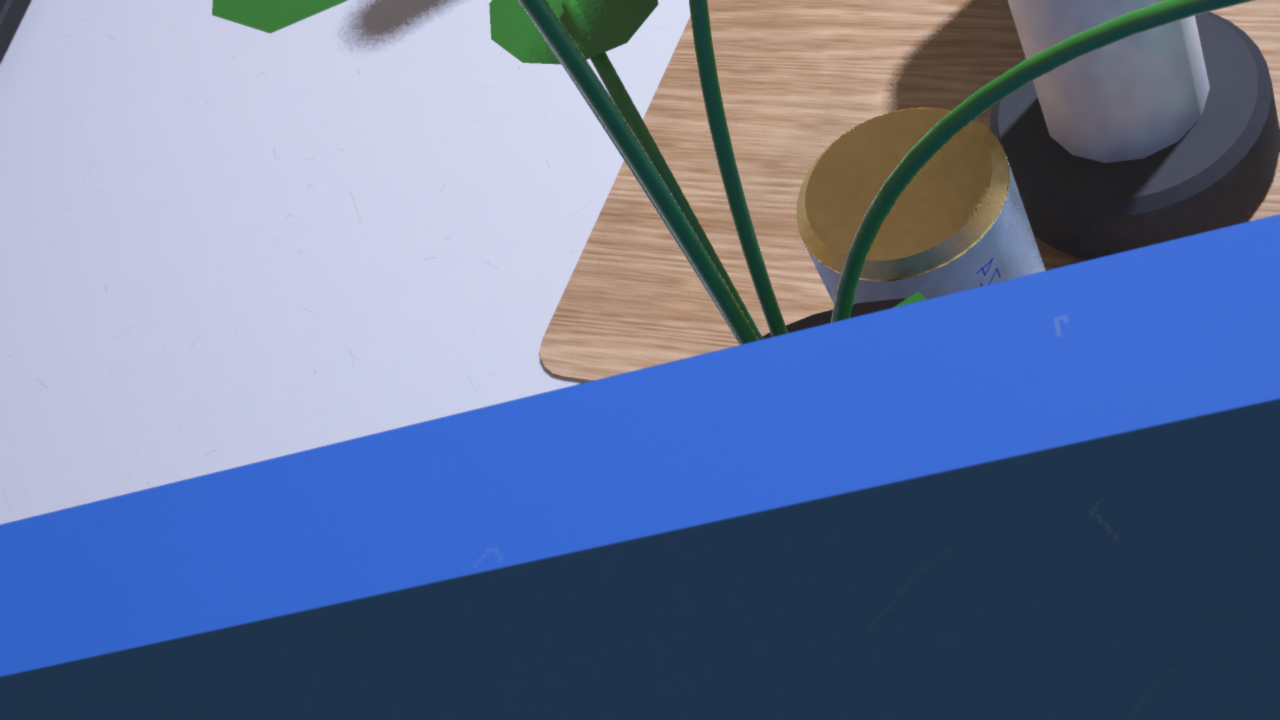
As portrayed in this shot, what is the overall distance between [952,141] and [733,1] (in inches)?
10.76

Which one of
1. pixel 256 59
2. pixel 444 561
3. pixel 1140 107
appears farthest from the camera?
pixel 256 59

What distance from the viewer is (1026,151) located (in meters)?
0.69

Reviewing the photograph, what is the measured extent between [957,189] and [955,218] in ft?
0.04

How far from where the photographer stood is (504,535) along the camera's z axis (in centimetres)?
19.5

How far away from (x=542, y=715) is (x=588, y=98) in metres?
0.17

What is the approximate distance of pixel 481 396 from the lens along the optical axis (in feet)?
2.53

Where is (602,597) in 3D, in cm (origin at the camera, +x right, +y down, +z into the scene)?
(-0.4, 2.4, 19.8)

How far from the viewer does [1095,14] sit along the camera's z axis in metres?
0.62

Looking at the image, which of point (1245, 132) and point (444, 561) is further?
point (1245, 132)

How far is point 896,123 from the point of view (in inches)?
23.82

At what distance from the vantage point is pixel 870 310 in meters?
0.55

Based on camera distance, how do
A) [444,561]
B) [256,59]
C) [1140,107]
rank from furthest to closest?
[256,59], [1140,107], [444,561]

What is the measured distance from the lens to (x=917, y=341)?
0.19 m

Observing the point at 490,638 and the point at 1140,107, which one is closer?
the point at 490,638

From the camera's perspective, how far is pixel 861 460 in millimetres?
184

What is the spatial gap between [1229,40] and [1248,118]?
1.47 inches

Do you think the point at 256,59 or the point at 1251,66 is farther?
the point at 256,59

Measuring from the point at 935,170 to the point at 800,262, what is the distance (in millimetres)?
164

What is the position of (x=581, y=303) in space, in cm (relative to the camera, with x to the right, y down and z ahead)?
(-2.3, -2.2, 77.8)

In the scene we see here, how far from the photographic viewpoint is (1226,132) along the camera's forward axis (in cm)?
66.7

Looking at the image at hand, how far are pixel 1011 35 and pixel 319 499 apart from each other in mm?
614

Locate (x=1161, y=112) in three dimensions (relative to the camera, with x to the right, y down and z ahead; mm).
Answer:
(175, -83, 659)
